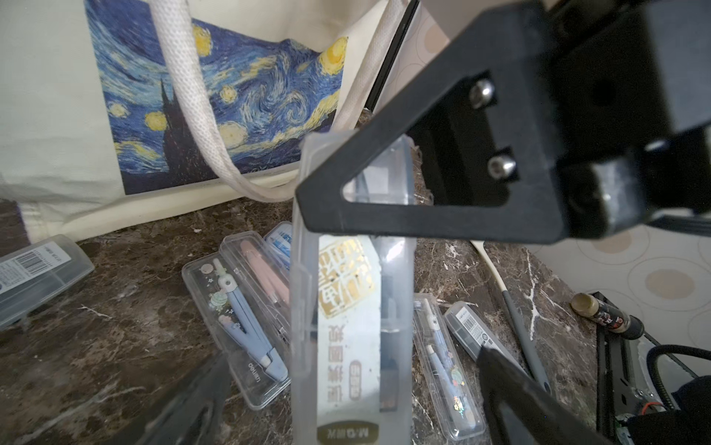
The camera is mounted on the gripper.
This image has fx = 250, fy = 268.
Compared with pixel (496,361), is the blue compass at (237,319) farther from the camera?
yes
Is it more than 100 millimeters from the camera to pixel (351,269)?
no
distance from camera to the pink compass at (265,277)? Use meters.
about 0.253 meters
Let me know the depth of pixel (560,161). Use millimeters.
about 71 millimeters
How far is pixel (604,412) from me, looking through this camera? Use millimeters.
about 332 millimeters
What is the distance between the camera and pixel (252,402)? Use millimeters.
about 191 millimeters
